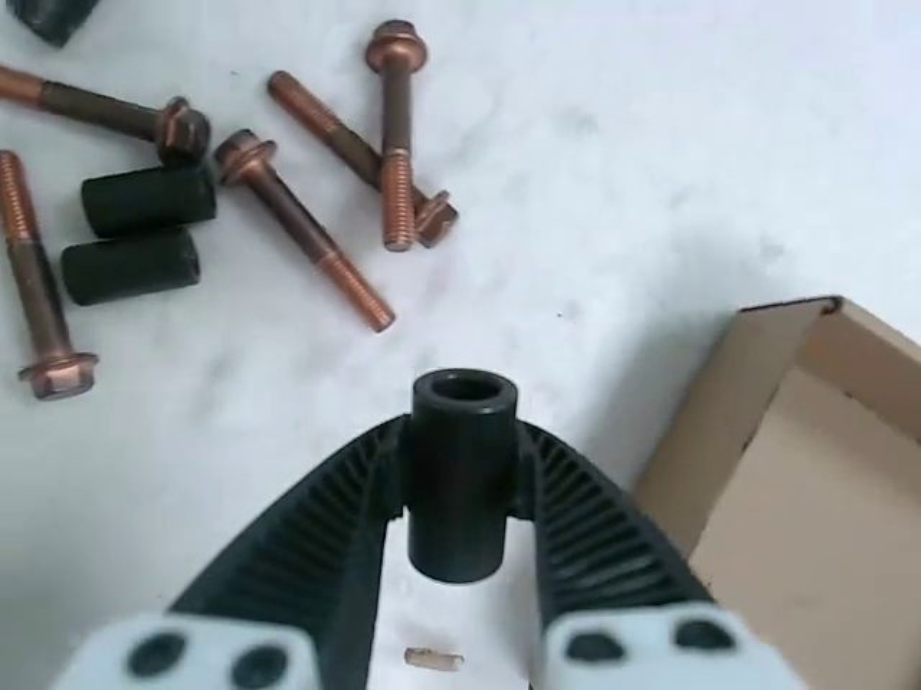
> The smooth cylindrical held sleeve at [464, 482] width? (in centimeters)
2.0 centimeters.
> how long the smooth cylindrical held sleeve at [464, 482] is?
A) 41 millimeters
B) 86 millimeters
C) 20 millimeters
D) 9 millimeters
A
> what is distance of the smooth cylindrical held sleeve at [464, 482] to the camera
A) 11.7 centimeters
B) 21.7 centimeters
A
